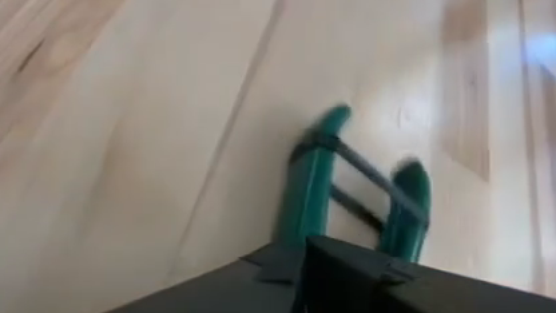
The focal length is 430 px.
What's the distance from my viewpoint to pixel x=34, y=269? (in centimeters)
About 8.9 cm
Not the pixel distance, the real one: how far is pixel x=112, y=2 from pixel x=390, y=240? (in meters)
About 0.114 m
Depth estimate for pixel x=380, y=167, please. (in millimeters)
About 168 mm
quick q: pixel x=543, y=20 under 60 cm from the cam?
Yep
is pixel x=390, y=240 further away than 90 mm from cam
Yep
